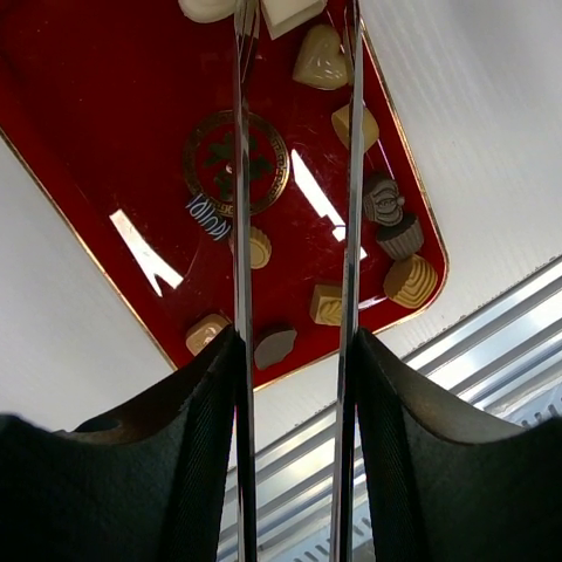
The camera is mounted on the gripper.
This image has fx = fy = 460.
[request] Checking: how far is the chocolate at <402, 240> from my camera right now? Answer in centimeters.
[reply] Around 25.1 centimeters
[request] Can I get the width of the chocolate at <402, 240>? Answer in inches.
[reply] Around 0.9 inches
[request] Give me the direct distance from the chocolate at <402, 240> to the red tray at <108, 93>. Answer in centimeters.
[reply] Around 16.6 centimeters
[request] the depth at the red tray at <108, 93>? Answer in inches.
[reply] Around 8.7 inches
